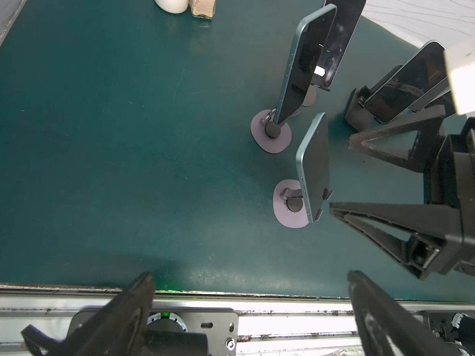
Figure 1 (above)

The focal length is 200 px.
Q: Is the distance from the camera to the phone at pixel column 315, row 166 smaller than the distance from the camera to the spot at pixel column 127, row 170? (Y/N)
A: Y
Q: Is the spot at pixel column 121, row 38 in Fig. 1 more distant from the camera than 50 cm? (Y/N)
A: N
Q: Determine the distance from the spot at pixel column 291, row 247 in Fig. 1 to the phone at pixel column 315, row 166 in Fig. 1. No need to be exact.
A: About 17 cm
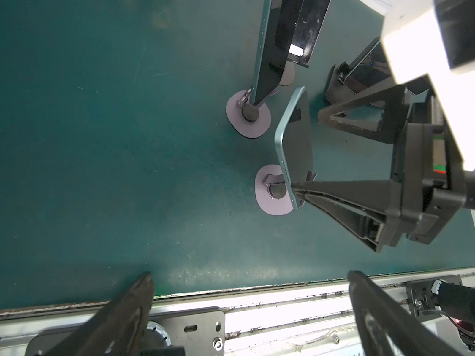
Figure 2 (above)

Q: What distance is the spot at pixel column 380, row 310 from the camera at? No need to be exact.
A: About 7 cm
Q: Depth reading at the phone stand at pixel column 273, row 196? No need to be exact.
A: About 34 cm
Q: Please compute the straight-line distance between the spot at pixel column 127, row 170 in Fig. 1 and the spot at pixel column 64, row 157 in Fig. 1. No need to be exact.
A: About 8 cm
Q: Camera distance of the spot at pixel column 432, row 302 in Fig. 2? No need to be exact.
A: About 41 cm
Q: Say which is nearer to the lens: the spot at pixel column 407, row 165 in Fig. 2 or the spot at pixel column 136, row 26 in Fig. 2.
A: The spot at pixel column 407, row 165 in Fig. 2
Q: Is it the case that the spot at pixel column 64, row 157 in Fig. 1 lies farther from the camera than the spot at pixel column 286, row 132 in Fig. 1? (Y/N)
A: N
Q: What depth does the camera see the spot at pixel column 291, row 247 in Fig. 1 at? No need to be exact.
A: About 35 cm
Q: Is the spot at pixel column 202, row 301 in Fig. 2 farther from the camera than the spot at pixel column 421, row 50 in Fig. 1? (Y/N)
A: N
